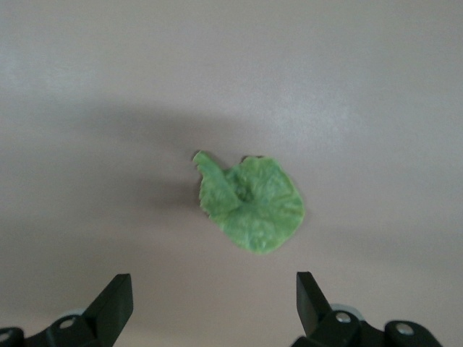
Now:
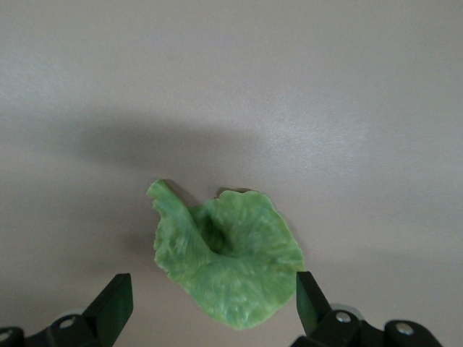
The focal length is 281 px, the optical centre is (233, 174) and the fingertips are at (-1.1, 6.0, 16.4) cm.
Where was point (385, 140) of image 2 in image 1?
[361, 118]
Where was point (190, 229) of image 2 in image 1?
[224, 184]
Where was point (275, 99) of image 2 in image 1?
[281, 91]
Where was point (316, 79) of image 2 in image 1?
[310, 75]
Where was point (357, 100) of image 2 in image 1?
[340, 90]
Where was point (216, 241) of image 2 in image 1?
[242, 192]
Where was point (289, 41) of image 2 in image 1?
[290, 47]
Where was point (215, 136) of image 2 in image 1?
[238, 119]
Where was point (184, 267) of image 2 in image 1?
[220, 210]
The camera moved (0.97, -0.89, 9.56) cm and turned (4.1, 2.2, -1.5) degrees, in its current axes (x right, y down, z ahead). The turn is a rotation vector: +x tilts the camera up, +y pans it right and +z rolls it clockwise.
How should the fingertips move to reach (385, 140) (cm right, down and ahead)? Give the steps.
Same point in image 1: (361, 118)
Lens distortion: small
With the camera's turn undone = (361, 118) rotated by (-4.1, -2.2, 1.5) degrees = (348, 143)
Shift in x = 348 - 385 = -37 px
Pixels from centre = 348 - 233 = 115 px
Depth = (focal length * move right - pixels from centre * move ahead) / shift = (281 * 0.97 - 115 * 9.56) / (-37) = (272.57 - 1099.4) / (-37) = -826.83 / (-37) = 22.3 cm
Right of the camera = (x - centre x) * depth / focal length = (385 - 233) * 22.3 / 281 = 12.1 cm
Down from the camera = (y - centre y) * depth / focal length = (140 - 174) * 22.3 / 281 = -2.7 cm
From the fingertips = (right, down, depth) - fingertips = (12.1, -2.7, 22.3) - (-1.1, 6.0, 16.4) = (13.2, -8.7, 5.9) cm
Is that point where the fingertips would close? no
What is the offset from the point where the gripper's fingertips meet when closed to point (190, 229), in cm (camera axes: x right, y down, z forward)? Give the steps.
Same point in image 1: (224, 184)
Lens distortion: small
With the camera's turn undone = (224, 184) rotated by (-4.1, -2.2, 1.5) degrees = (213, 204)
Shift in y = 204 - 229 = -25 px
Pixels from centre = 204 - 174 = 30 px
Depth = (focal length * move down - pixels from centre * move ahead) / shift = (281 * (-0.89) - 30 * 9.56) / (-25) = (-250.09 - 286.8) / (-25) = -536.89 / (-25) = 21.5 cm
Right of the camera = (x - centre x) * depth / focal length = (190 - 233) * 21.5 / 281 = -3.3 cm
Down from the camera = (y - centre y) * depth / focal length = (229 - 174) * 21.5 / 281 = 4.2 cm
From the fingertips = (right, down, depth) - fingertips = (-3.3, 4.2, 21.5) - (-1.1, 6.0, 16.4) = (-2.2, -1.8, 5.1) cm
Is that point where the fingertips would close? no
